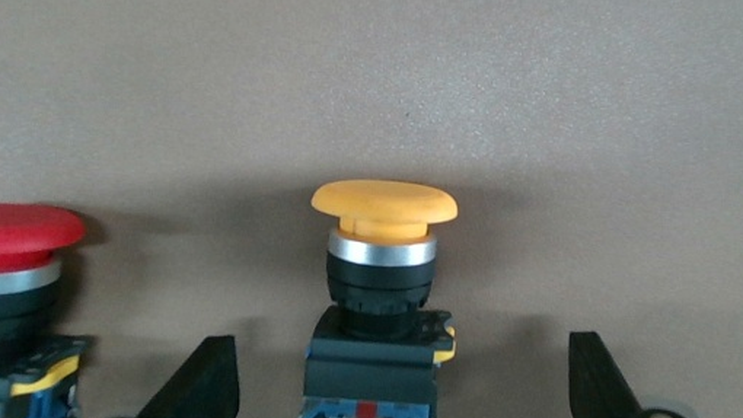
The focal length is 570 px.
Input: If the photo were rotated 90 degrees counterclockwise, would the yellow button at <376, 210> appear below or above the red button at <15, 238>?
Output: Above
Input: If the red button at <15, 238> got shoved toward the yellow button at <376, 210>, would it move to the right from the camera's view?
Output: Yes
